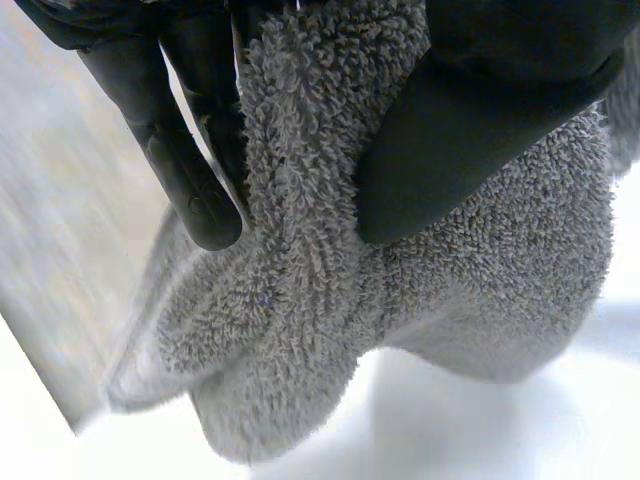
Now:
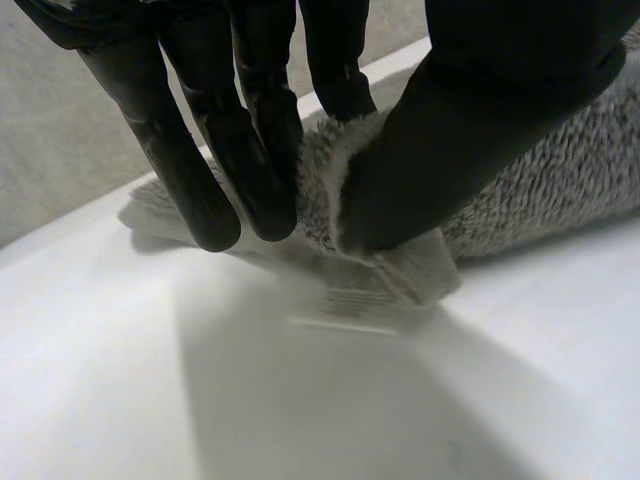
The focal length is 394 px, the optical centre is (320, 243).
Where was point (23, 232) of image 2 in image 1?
[103, 406]
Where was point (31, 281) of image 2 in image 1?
out of view
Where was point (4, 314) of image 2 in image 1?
out of view
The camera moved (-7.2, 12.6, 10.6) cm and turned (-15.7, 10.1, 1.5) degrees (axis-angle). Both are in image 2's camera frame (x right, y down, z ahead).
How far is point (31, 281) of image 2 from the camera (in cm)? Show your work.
Same point in image 1: out of view, so can't triangulate
Depth by eye ≈ 33.0 cm
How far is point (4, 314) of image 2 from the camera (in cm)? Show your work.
Same point in image 1: out of view, so can't triangulate
Depth by eye ≈ 29.5 cm
